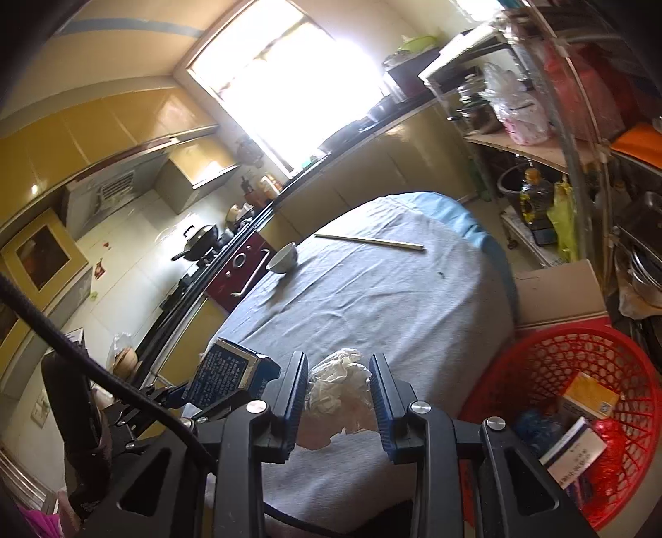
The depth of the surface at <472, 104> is 23.5 inches.
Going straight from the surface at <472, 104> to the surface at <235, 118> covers 79.8 inches.
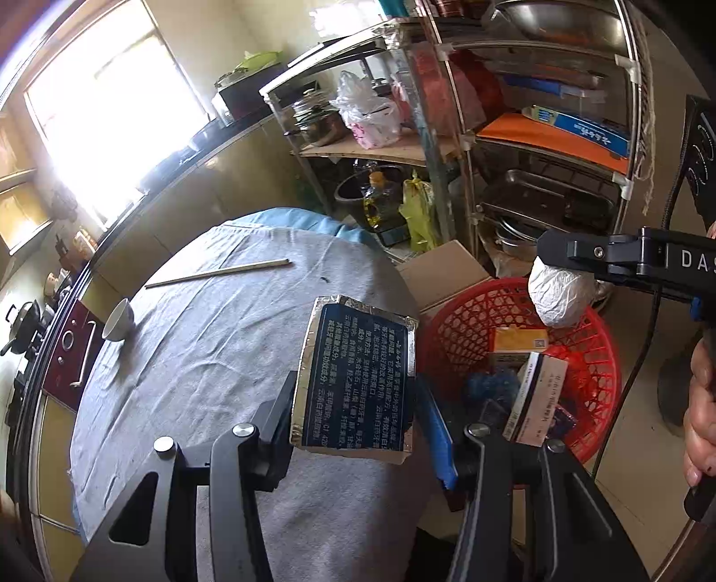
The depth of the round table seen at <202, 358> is 13.2 inches.
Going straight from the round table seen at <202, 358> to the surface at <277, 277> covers 6.3 inches.
